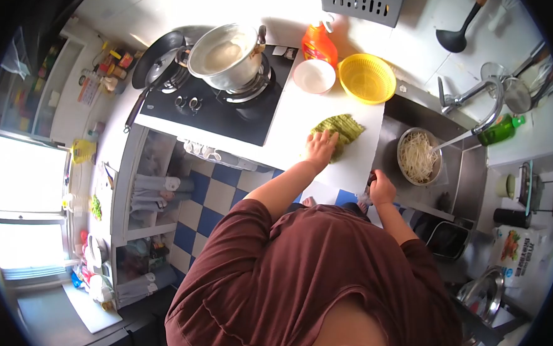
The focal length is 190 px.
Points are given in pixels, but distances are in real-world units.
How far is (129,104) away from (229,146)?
736mm

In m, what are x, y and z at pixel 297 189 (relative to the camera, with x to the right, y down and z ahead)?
(0.050, 0.039, 0.466)

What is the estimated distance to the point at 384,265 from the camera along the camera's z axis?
0.702 ft

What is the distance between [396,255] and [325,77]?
21.20 inches

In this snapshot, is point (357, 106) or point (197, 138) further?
point (197, 138)

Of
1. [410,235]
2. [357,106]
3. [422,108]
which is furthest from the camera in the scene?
[422,108]

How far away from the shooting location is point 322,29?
1.434 feet

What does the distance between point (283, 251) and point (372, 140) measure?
481mm

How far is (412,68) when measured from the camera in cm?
48.7

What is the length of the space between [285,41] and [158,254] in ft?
5.846

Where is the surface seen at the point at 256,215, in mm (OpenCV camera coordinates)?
(-38, 79, 360)

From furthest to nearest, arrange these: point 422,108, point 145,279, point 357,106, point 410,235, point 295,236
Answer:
point 145,279 → point 422,108 → point 357,106 → point 410,235 → point 295,236

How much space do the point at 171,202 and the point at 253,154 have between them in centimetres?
118.1

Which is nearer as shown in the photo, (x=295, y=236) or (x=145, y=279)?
(x=295, y=236)

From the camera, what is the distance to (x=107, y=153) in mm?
837

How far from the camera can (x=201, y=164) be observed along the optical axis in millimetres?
1504

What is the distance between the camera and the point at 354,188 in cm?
57.6

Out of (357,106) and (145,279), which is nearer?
(357,106)

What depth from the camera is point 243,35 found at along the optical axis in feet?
1.672

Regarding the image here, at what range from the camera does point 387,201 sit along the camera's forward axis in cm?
48.8

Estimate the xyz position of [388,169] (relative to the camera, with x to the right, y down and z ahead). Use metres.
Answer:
(0.510, -0.015, 0.783)

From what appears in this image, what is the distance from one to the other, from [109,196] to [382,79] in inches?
55.79

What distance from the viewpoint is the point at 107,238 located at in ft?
2.538
